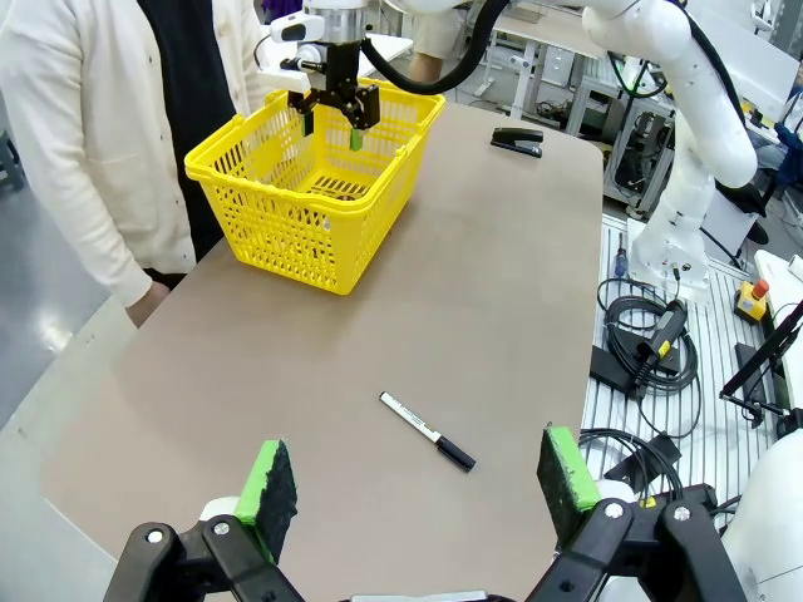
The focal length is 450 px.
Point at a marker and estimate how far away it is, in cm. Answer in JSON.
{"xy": [447, 448], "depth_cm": 49.0}
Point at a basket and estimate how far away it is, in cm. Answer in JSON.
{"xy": [305, 206], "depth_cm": 48.2}
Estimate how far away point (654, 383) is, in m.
0.733
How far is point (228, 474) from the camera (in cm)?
45.6
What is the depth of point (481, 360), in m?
0.583
